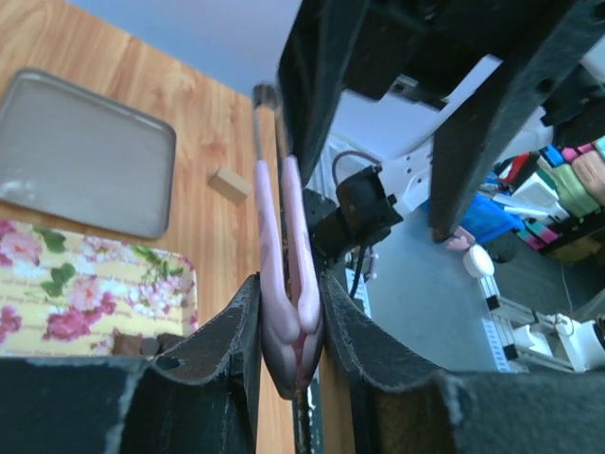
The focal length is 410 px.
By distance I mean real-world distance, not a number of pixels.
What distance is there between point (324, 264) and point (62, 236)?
34.7 centimetres

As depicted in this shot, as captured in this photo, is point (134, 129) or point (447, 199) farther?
point (134, 129)

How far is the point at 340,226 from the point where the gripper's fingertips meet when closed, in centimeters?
43.5

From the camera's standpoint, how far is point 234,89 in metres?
0.754

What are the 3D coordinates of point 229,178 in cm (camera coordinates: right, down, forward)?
(-9.8, -6.5, 54.6)

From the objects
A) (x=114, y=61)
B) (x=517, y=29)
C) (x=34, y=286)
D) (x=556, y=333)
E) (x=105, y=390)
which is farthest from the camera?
(x=556, y=333)

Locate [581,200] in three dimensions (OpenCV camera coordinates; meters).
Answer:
(2.466, -0.238, 3.616)

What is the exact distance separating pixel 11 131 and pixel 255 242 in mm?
296

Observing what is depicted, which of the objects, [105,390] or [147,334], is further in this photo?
[147,334]

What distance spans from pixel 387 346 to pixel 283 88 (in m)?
0.161

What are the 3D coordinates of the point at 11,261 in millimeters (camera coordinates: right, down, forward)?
(-252, 30, 347)

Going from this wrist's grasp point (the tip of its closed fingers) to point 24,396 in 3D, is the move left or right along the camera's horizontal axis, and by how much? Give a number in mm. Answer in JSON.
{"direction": "left", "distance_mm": 19}

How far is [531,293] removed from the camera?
10.609ft

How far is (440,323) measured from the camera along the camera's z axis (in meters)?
0.729

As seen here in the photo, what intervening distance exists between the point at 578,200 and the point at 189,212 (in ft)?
13.300

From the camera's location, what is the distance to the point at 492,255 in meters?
1.684

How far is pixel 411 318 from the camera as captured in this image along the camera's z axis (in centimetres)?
68.2

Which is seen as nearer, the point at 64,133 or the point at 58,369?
the point at 58,369

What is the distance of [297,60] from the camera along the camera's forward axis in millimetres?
194

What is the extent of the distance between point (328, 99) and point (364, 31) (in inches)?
1.92

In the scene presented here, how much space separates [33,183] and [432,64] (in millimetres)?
380

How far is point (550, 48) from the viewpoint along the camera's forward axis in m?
0.171

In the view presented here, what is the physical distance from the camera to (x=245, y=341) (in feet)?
0.282

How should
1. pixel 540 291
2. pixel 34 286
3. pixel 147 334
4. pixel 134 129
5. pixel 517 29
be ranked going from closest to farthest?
pixel 517 29, pixel 34 286, pixel 147 334, pixel 134 129, pixel 540 291

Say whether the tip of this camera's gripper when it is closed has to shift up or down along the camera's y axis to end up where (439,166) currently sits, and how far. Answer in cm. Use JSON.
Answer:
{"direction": "up", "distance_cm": 5.0}

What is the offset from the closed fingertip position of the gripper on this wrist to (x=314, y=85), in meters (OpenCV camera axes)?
(0.008, -0.079, 0.024)

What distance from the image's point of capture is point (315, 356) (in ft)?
0.337
